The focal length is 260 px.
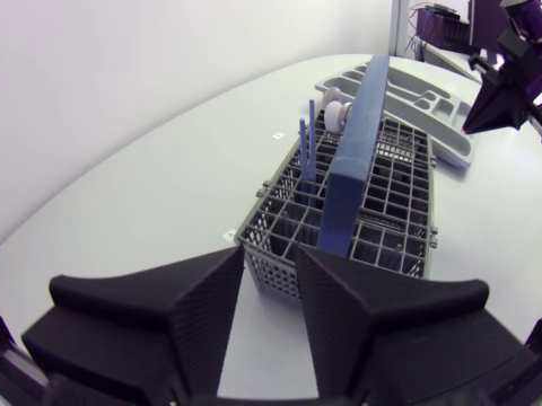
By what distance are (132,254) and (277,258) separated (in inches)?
9.54

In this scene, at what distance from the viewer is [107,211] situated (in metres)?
0.386

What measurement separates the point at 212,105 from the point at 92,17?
37.3 centimetres

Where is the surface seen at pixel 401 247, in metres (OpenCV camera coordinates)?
(0.099, 0.035, 0.175)

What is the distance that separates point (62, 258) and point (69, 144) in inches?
10.07

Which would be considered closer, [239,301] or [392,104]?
[239,301]

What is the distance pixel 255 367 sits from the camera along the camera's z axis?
0.226m

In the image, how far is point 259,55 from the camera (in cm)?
67.2

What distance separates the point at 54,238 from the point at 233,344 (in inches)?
15.17

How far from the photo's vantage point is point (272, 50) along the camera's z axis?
697 millimetres

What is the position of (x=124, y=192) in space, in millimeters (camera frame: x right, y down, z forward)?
(-267, -16, 414)

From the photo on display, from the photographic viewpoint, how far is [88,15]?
29.6 cm

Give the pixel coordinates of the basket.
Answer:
(359, 220)

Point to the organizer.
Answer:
(416,95)

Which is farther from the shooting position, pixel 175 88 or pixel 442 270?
pixel 175 88

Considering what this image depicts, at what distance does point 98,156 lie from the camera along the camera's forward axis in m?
0.489

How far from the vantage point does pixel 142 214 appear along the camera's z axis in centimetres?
37.5

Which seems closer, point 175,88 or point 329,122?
point 329,122

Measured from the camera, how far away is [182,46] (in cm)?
49.7
